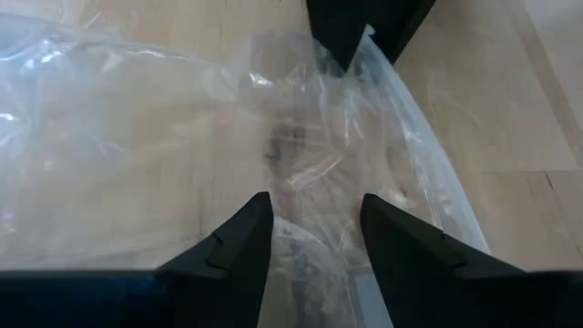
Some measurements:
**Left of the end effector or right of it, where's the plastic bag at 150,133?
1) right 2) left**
2) left

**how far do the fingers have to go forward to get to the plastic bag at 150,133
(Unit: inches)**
0.6 in

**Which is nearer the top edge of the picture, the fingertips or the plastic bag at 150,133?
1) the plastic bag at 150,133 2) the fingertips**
1) the plastic bag at 150,133

